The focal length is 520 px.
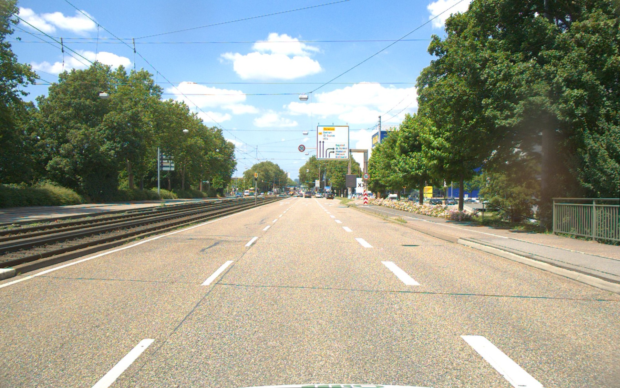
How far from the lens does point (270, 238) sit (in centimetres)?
1570

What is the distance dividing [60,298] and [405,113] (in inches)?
1534

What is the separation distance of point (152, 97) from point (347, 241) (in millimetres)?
57279

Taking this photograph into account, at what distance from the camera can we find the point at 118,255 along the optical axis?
11.2m

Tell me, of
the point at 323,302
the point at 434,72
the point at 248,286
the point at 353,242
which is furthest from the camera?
the point at 434,72

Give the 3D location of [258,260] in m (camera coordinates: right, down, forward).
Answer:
(-1.16, 1.36, 10.76)

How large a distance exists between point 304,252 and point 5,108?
28878 millimetres

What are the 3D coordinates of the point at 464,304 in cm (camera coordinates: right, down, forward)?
(193, 140, 675)

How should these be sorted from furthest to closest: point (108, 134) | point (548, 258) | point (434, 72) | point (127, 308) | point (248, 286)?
point (108, 134), point (434, 72), point (548, 258), point (248, 286), point (127, 308)

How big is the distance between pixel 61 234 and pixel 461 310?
1513cm

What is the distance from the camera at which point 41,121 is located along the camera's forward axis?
5080cm

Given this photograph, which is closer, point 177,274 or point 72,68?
point 177,274

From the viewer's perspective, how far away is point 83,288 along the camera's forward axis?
7565mm

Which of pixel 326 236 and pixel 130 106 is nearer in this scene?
pixel 326 236

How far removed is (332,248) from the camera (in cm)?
1329

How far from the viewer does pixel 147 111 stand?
210 ft

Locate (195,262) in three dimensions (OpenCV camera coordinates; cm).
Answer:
(-236, 135, 1027)

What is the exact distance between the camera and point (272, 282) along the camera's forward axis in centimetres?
825

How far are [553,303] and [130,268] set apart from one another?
6.93 meters

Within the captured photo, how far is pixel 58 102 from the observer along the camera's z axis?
52097 mm

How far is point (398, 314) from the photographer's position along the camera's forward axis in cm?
627

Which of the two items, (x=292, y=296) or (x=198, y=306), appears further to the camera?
(x=292, y=296)

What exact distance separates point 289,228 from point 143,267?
1053cm
